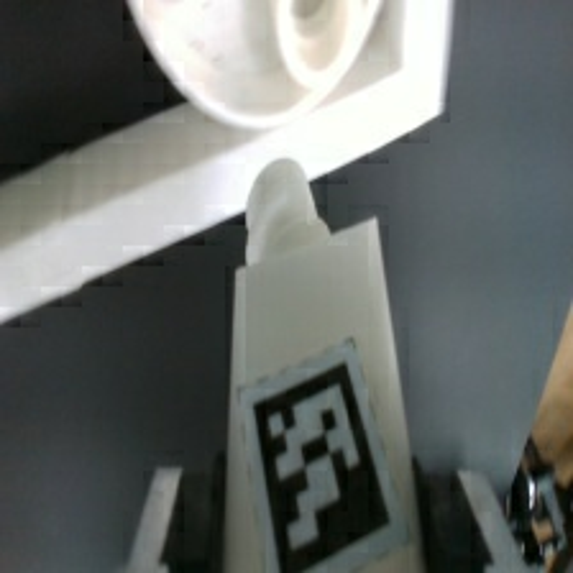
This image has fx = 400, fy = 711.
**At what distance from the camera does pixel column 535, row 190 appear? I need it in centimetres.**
Estimated at 27 cm.

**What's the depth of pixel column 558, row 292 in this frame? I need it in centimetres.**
Somewhere near 33 cm.

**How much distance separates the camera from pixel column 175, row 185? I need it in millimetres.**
Maybe 175 mm.

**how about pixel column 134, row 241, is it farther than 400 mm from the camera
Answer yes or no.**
No

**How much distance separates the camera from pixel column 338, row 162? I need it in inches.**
Maybe 7 in.

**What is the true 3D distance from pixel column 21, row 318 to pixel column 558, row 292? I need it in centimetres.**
approx 38 cm

